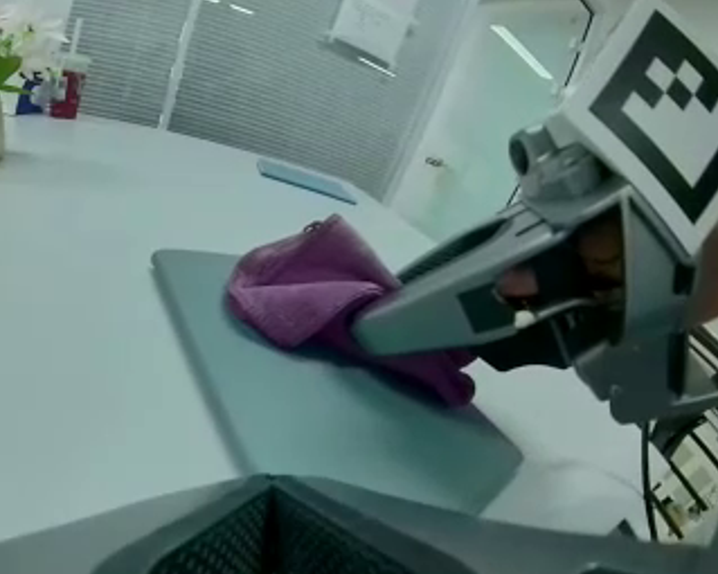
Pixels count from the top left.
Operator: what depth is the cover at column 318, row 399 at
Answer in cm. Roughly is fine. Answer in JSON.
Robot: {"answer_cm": 16}
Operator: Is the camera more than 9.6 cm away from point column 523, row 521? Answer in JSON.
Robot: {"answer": true}
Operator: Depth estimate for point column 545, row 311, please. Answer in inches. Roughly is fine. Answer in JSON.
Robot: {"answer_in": 5}
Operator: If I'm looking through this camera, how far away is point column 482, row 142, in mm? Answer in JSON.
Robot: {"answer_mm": 2054}
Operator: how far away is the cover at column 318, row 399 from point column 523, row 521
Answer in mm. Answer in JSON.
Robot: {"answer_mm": 128}
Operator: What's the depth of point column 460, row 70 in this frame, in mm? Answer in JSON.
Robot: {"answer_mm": 1771}
